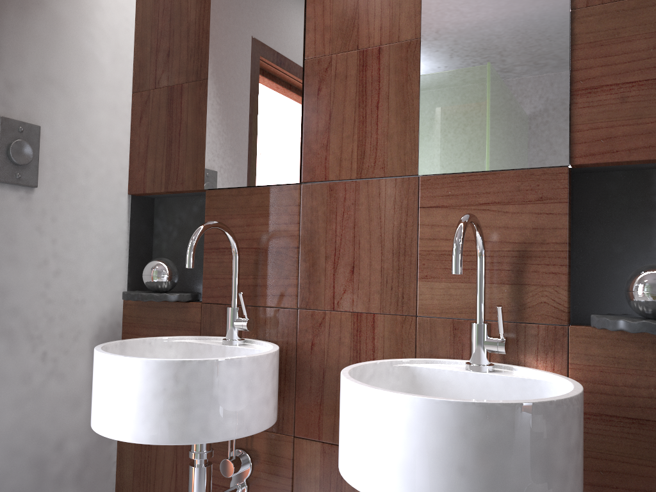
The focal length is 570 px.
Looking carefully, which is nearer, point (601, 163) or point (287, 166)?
point (601, 163)

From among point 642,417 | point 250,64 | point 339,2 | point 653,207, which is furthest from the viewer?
point 250,64

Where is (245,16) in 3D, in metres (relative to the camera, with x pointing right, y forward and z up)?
(-0.23, 1.56, 0.63)

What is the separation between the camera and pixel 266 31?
4.99 ft

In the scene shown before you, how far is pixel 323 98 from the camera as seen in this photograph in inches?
56.1

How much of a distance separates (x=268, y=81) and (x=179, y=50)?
14.1 inches

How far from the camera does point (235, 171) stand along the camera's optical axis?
60.8 inches

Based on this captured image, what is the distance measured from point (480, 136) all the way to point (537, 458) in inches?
26.6

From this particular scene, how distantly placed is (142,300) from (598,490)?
117 centimetres

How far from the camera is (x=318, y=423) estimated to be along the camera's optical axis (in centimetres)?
138

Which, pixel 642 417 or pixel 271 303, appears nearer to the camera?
pixel 642 417

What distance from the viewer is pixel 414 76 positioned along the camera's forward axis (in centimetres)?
131

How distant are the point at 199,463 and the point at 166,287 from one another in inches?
20.1

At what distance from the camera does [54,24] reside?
154cm

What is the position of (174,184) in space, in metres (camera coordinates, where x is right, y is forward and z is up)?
(-0.45, 1.66, 0.18)

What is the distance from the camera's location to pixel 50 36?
1528mm

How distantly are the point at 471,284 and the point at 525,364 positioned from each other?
20 cm

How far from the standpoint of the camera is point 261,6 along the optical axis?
1.53 m

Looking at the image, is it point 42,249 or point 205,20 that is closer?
point 42,249

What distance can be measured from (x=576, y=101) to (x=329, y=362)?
2.60 ft

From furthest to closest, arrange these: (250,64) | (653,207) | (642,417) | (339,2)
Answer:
1. (250,64)
2. (339,2)
3. (653,207)
4. (642,417)

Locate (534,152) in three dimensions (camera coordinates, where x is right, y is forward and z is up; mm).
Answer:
(424, 1166, 191)

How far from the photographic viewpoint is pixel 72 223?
158cm
